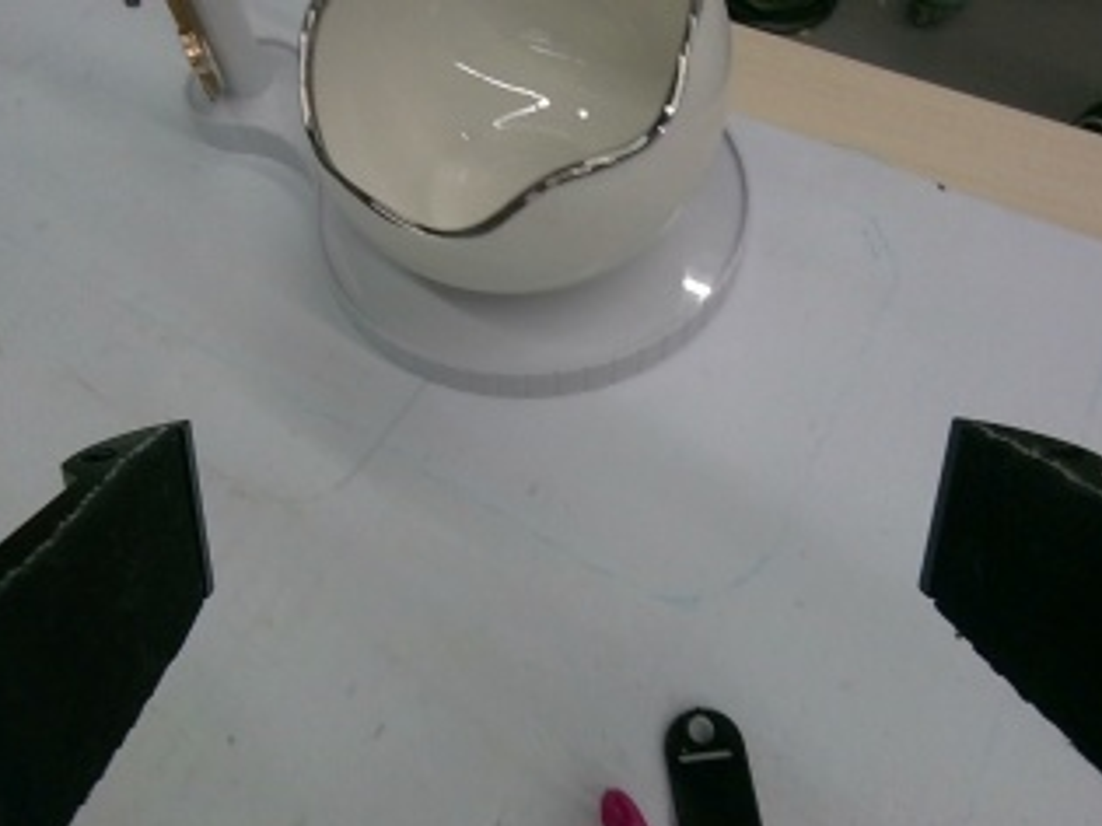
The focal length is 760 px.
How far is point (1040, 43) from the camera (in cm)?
121.2
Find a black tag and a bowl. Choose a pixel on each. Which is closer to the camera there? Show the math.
Black tag: pixel (711, 771), depth: about 20.5 cm
Bowl: pixel (512, 141), depth: about 29.4 cm
Comparison: 20.5 < 29.4
Closer to the camera: black tag
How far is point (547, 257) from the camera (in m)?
0.222
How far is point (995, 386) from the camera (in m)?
0.255
